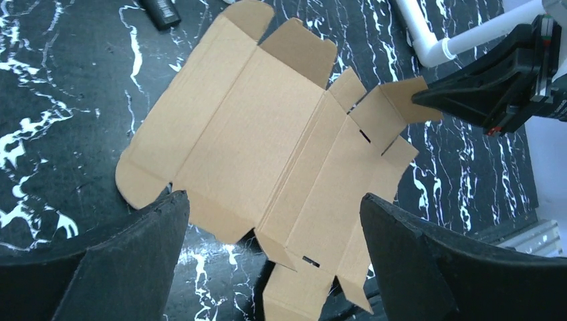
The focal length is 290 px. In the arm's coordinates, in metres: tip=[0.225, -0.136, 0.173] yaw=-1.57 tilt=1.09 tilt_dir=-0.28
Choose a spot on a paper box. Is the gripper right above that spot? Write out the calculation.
Paper box: pixel (251, 136)
Spot straight below the gripper: (200, 200)
Offset right in the picture: about 0.050 m
Offset up in the picture: about 0.070 m
Picture right, in the arm's axes = (cos(yaw), sin(yaw)) = (cos(-1.57), sin(-1.57)) = (0.001, -1.000)
Picture up, in the arm's axes = (-sin(yaw), cos(yaw)) = (1.000, 0.001)
Move = offset right * picture right + offset up * picture up = 0.050 * (0.001, -1.000) + 0.070 * (1.000, 0.001) = (0.070, -0.050) m
Goal = tip + move = (0.225, -0.136) + (0.070, -0.050) = (0.295, -0.186) m
Distance to move = sqrt(0.070^2 + (-0.050)^2) = 0.086 m
Lined up (within 0.02 m)? 0.086 >= 0.02, so no
